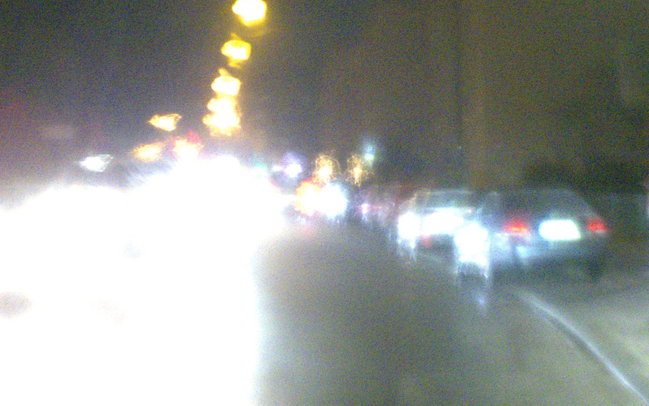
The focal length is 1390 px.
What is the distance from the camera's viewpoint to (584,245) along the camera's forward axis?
836 inches

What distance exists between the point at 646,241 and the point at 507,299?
227 centimetres

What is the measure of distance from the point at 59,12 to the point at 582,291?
31.6 meters

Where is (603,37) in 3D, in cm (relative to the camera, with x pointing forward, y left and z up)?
(6797, -1368, 803)

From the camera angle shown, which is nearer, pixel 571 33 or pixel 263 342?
pixel 263 342

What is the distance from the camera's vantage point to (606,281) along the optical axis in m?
21.2

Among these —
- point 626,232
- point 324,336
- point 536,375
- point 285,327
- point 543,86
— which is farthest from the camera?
point 543,86

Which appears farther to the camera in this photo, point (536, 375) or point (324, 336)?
point (324, 336)

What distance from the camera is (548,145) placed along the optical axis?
223 feet

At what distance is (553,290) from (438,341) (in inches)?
292

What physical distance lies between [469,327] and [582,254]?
6159 mm

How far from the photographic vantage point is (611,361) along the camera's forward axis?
12052 mm

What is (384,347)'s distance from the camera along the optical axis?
1302cm

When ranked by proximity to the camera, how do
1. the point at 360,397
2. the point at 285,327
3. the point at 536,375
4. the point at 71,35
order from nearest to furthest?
the point at 360,397 → the point at 536,375 → the point at 285,327 → the point at 71,35

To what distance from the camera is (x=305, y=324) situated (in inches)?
589

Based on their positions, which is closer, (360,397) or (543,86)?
(360,397)

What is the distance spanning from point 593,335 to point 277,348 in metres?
3.72

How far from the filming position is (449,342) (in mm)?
13933

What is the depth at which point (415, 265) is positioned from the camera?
3229 cm

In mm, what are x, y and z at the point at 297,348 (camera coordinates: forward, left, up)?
(12758, 249, -1326)

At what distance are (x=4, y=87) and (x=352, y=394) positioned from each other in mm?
42125

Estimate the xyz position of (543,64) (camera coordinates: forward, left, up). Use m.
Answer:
(67.90, -10.71, 6.73)

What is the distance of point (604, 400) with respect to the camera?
9.93 metres
